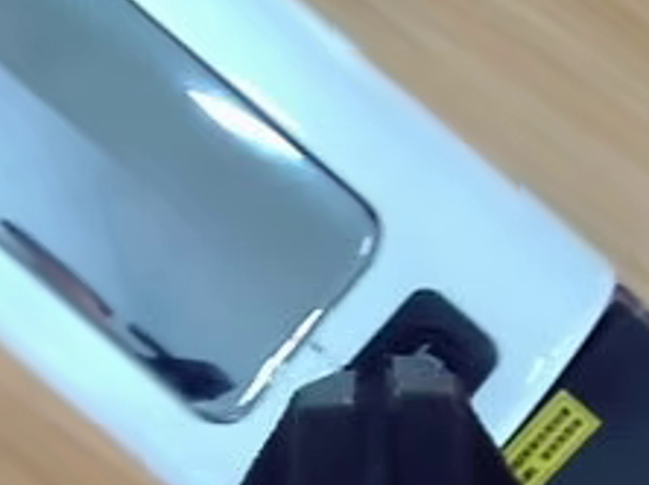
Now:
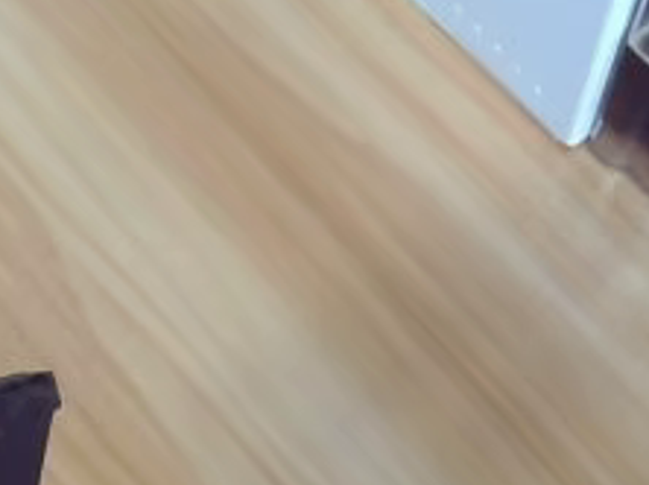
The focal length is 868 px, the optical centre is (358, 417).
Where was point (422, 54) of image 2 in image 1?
hidden
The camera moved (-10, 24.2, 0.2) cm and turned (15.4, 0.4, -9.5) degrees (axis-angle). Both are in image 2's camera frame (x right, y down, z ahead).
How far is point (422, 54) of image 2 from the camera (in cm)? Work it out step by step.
In image 1: hidden, so can't triangulate
Depth by eye ≈ 37.1 cm
